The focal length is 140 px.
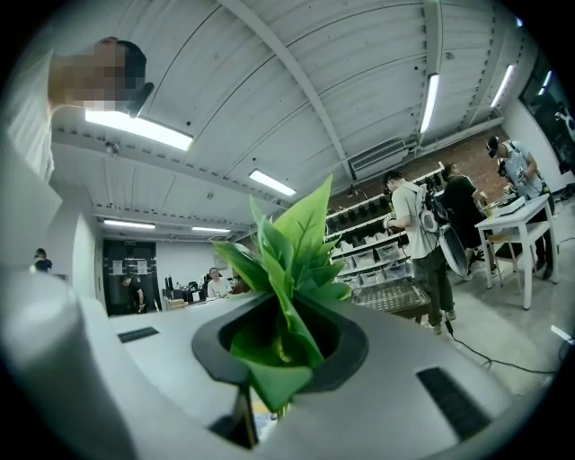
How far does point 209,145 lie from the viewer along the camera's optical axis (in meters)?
1.659

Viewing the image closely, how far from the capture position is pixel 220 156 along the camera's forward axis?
194.1 centimetres

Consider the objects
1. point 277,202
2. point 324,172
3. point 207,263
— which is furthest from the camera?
point 207,263

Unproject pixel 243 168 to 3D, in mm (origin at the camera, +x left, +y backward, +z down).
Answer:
(793, -2355, -1076)

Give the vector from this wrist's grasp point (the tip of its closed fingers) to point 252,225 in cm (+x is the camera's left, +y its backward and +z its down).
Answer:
(132.0, -515.0, -9.7)

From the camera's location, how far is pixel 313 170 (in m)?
2.918

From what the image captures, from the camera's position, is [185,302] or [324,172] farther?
[324,172]

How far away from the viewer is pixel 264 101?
129.6 centimetres

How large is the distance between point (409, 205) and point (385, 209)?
159.0cm

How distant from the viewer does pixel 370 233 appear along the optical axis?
2476mm

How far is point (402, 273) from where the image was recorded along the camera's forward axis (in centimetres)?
202.4

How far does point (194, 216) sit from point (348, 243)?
13.515 feet

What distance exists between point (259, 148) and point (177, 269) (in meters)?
4.759

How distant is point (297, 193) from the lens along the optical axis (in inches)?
151.62

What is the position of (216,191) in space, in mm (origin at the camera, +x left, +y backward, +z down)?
(1545, -2776, -764)

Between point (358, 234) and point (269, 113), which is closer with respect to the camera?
point (269, 113)

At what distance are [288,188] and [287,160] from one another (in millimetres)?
558

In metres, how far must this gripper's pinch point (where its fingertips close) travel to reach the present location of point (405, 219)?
1.445

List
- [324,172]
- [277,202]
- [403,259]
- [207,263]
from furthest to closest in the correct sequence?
[207,263]
[277,202]
[324,172]
[403,259]

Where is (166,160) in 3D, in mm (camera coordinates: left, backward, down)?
(1818, -1551, -1007)

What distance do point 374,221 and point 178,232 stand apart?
5232 mm

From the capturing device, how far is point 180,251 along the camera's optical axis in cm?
415.1

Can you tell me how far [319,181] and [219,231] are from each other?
3671mm

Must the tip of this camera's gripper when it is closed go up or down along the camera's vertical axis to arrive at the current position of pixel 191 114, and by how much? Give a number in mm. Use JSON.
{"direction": "up", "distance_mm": 1385}

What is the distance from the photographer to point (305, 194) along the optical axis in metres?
3.975

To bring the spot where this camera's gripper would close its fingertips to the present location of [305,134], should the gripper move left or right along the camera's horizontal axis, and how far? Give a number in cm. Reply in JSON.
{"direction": "right", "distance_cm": 31.8}

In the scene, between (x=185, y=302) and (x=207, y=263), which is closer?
(x=185, y=302)
